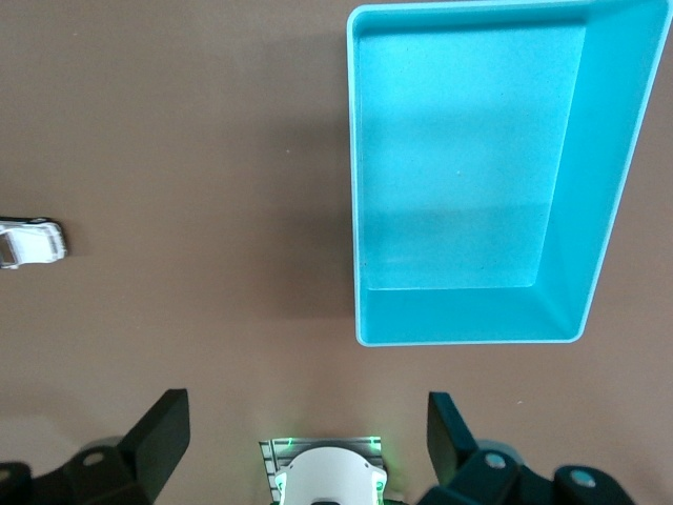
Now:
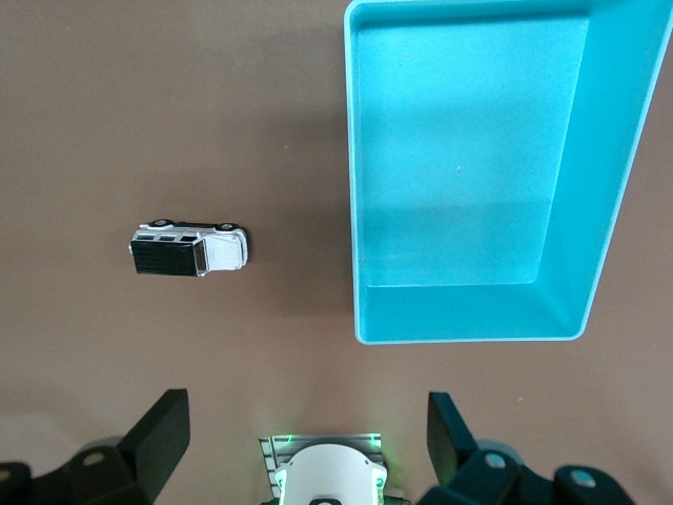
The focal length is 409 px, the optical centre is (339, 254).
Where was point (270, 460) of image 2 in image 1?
[270, 463]
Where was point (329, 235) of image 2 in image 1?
[330, 238]
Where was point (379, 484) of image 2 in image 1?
[378, 487]
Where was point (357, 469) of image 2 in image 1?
[356, 472]
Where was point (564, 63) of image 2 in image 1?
[562, 70]
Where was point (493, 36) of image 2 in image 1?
[493, 43]
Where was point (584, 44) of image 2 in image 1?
[581, 52]
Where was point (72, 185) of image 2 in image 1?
[75, 188]
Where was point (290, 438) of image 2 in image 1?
[290, 441]
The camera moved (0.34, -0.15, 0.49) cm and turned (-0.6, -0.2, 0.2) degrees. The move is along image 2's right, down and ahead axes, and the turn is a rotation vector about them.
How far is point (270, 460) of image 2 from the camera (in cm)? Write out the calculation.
In image 1: (270, 463)
Lens distortion: small
Corrected for the turn = (270, 463) rotated by (0.6, 0.2, -0.2) degrees = (273, 458)
Shift in x = 273 - 270 = 3 px, too small to triangulate
Depth ≈ 68.0 cm
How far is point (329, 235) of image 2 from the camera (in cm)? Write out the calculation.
In image 1: (330, 238)
Lens distortion: small
Corrected for the turn = (330, 238) rotated by (0.6, 0.2, -0.2) degrees = (331, 234)
Shift in x = 331 - 329 = 2 px, too small to triangulate
Depth ≈ 48.9 cm
